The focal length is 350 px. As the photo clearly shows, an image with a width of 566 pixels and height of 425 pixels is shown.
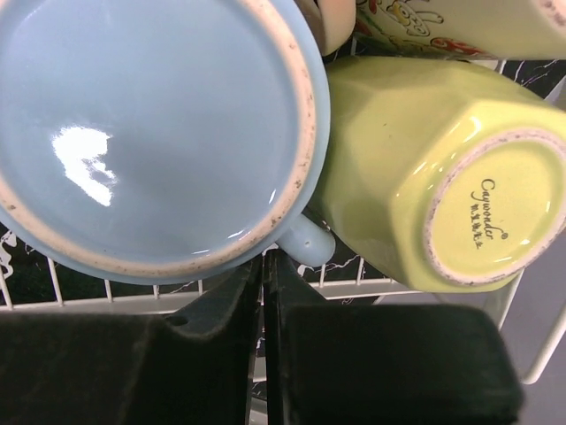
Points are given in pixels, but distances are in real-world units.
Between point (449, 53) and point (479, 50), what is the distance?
15mm

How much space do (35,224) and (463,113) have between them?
12.5 cm

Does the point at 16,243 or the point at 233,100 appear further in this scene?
the point at 16,243

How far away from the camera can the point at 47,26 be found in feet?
0.293

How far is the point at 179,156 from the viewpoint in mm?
105

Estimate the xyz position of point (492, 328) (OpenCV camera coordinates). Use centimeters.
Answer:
(2.4, 1.3, 3.9)

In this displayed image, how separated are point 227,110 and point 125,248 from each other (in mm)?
54

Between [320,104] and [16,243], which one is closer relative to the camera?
[320,104]

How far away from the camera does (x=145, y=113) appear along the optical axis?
100 mm

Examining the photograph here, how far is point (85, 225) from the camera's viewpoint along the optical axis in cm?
10.8

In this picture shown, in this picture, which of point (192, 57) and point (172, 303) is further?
point (172, 303)

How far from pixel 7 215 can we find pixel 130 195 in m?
0.036

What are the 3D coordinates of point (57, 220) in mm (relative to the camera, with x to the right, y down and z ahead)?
(-70, 1, 106)

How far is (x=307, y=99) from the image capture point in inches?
4.09

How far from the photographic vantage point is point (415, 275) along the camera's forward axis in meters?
0.102

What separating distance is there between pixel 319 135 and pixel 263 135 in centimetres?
1.9

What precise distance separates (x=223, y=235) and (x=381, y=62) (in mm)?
88

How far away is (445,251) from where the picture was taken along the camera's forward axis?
0.319ft

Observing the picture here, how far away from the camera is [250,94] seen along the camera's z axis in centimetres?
10.2

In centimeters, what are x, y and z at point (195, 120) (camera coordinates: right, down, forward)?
(-2.6, -2.8, 10.3)

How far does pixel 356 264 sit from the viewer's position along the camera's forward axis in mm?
283
